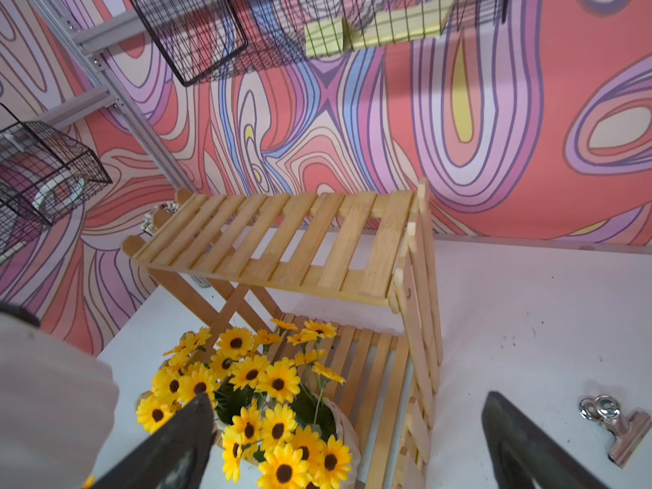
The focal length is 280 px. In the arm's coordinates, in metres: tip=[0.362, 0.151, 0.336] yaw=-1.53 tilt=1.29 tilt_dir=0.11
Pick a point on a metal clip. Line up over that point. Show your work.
Metal clip: at (600, 410)
Spot straight below the gripper: below the picture
Offset right in the picture: about 0.219 m
Offset up in the picture: about 0.083 m
Picture right, in the arm's axes = (cos(yaw), sin(yaw)) = (cos(-1.53), sin(-1.53)) = (0.041, -0.999)
Picture up, in the arm's axes = (-sin(yaw), cos(yaw)) = (0.999, 0.041)
Move = offset right * picture right + offset up * picture up = 0.219 * (0.041, -0.999) + 0.083 * (0.999, 0.041) = (0.092, -0.215) m
Goal = tip + move = (0.362, 0.151) + (0.092, -0.215) = (0.454, -0.064) m
Length of the move = sqrt(0.092^2 + (-0.215)^2) = 0.234 m
Lined up before moving (within 0.02 m)? 0.234 >= 0.02, so no
